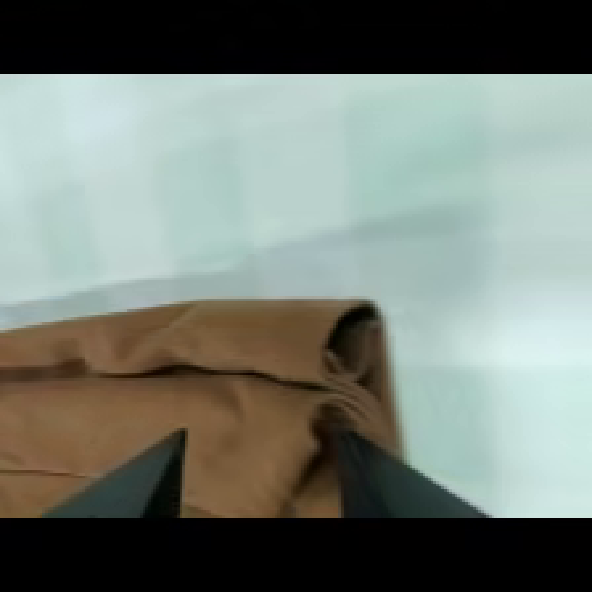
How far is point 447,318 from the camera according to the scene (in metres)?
0.186

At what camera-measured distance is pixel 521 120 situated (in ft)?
0.508

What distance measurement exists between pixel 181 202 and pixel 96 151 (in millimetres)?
43

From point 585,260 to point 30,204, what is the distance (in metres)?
0.222

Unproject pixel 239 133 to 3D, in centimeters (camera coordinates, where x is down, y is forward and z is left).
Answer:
(-6.5, 20.0, 0.6)

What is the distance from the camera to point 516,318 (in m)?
0.175

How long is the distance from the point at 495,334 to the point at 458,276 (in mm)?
21

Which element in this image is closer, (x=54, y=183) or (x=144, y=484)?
(x=144, y=484)

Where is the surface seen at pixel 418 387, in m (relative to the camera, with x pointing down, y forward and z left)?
(0.019, 0.201, -0.054)

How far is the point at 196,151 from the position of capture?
0.212m

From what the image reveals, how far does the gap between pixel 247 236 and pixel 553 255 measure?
0.099 metres

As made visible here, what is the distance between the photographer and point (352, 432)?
0.630ft

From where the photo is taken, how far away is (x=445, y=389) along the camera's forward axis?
0.196 meters

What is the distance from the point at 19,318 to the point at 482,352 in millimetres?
224

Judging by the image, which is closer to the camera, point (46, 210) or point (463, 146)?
point (463, 146)

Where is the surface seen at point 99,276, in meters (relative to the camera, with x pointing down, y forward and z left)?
(-0.023, 0.265, 0.069)

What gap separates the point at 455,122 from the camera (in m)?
0.163

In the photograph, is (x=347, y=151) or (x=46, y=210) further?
(x=46, y=210)

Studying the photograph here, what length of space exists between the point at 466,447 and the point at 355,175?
9.5 cm

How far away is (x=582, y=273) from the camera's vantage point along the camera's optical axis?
0.530 feet

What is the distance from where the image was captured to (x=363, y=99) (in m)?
0.174
